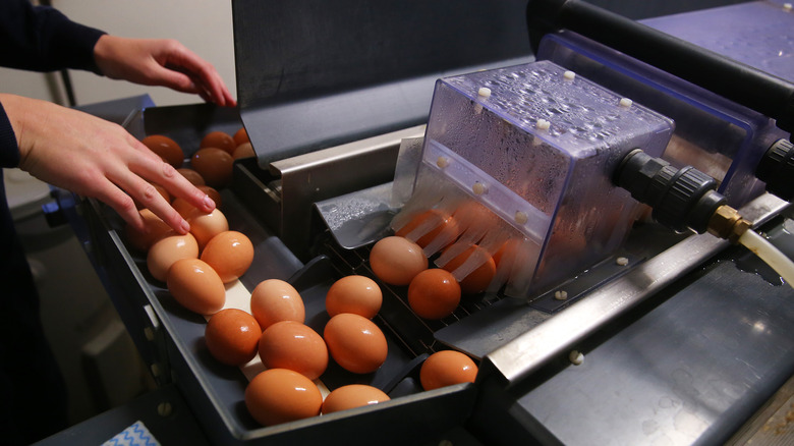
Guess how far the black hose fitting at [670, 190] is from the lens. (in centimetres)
about 53.6 cm
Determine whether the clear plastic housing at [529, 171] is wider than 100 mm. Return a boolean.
true
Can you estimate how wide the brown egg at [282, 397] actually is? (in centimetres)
about 3.7 cm
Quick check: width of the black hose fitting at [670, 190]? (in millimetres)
about 47 mm
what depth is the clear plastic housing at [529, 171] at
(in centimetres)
about 55.3 cm
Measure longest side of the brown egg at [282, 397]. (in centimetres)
about 5.3 cm
